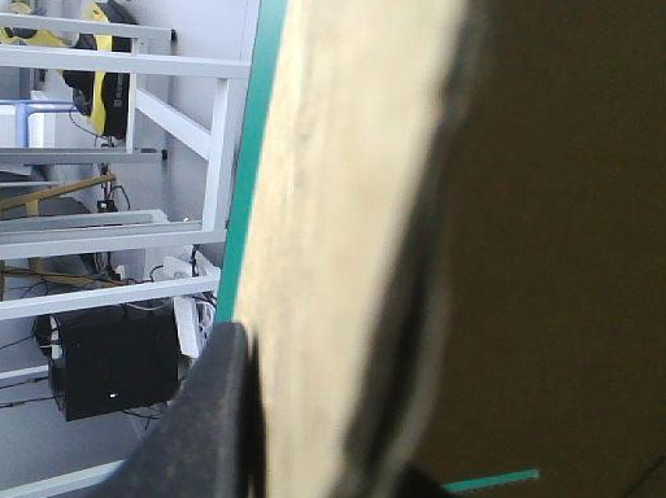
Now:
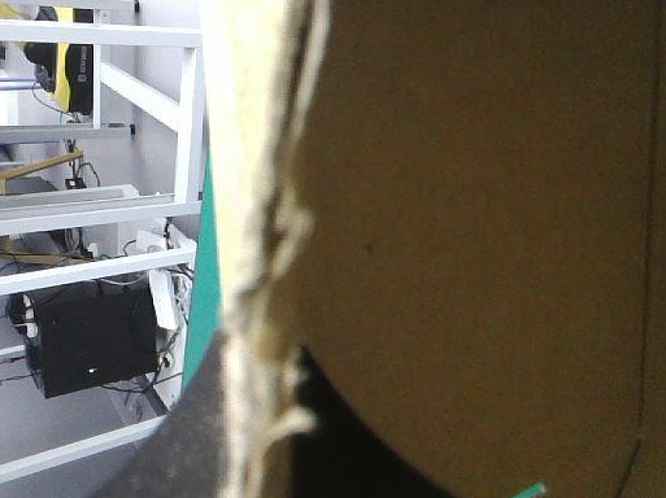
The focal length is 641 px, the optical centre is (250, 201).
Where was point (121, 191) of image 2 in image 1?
[150, 216]
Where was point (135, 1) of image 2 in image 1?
[172, 31]
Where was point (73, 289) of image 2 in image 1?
[98, 313]
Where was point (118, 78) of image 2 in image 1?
[153, 105]
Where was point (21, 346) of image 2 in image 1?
[45, 367]
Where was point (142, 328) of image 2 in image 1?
[164, 354]
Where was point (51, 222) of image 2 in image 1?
[81, 245]
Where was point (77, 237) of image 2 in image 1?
[105, 260]
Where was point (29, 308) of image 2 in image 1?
[54, 329]
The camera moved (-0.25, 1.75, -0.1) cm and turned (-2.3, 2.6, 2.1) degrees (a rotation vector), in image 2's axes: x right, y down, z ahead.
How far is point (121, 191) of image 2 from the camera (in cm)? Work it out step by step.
Same point in image 1: (150, 216)
Lens distortion: small
Without the rotation = (150, 216) rotated by (2.3, -2.6, -2.1) degrees = (120, 195)
Disparity in y = 195 - 191 = 4 px, too small to triangulate
Estimated depth ≈ 309.6 cm
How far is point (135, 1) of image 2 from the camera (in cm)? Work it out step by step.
Same point in image 1: (172, 31)
Lens distortion: small
Without the rotation = (172, 31) rotated by (2.3, -2.6, -2.1) degrees = (134, 5)
Disparity in y = 5 - 1 = 4 px, too small to triangulate
Estimated depth ≈ 301.5 cm
